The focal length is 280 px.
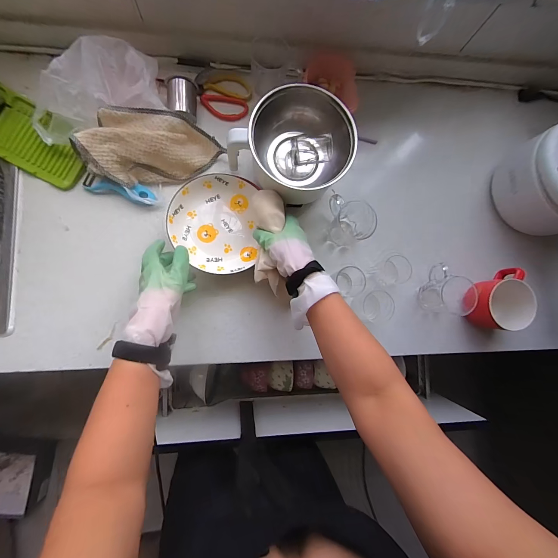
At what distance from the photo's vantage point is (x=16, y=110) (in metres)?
0.50

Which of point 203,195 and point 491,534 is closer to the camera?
point 491,534

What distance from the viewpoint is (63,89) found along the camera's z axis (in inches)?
17.83

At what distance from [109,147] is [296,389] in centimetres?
69.1

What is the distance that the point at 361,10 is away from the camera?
1.598 feet

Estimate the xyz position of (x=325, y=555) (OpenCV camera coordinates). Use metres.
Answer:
(0.039, 0.233, 0.236)

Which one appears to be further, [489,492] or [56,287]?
[56,287]

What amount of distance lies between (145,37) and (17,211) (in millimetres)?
388

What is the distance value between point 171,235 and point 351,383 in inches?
14.19

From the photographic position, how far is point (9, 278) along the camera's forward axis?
0.48 meters

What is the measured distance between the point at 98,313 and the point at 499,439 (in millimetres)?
1283

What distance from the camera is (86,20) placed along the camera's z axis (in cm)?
48.9

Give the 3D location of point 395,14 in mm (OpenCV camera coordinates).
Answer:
(194, -439, 466)

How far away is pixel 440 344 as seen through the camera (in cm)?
57.1

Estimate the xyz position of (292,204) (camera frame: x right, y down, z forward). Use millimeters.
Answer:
(27, -141, 532)

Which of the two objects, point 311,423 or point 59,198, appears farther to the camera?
point 311,423

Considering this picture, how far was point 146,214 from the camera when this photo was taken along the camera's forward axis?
0.52 meters

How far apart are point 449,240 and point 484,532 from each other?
0.64 meters

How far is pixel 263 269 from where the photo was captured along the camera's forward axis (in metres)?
0.46

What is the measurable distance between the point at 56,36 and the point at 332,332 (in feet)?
2.35

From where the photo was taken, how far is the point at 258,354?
1.744ft

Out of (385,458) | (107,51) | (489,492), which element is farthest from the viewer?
(107,51)

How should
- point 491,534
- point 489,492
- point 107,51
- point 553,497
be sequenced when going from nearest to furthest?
point 491,534, point 489,492, point 107,51, point 553,497
